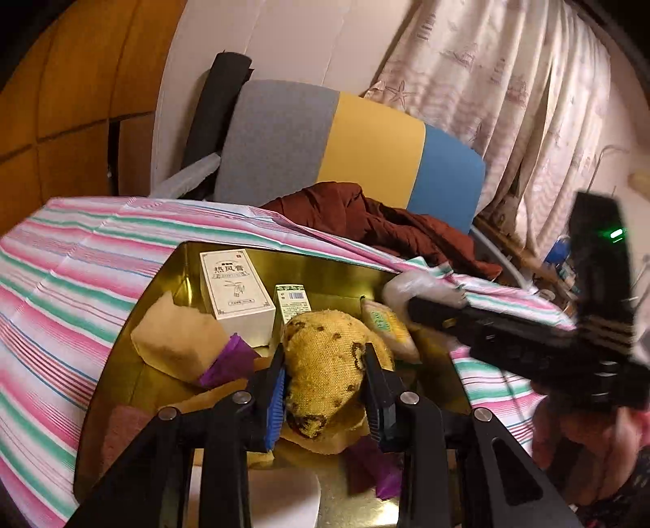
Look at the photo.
Work out how far the smaller green-and-white box at 291,305 is from the camera's viewpoint. -> 23.6 centimetres
Is the rust-brown garment at 378,228 less than 32 centimetres away from where the picture was taken? -> No
Figure out whether the gold-coloured tin at 179,260 or the tan cloth at 179,337 is nearer the camera. -> The tan cloth
is the yellow packet at 390,329 nearer to camera compared to the purple scrap at 230,362 -> No
Which of the spot at 380,151 and the spot at 300,373 is the camera farther from? -> The spot at 380,151
How far off is the spot at 229,336 from whoever took this picture? -> 18.5 centimetres
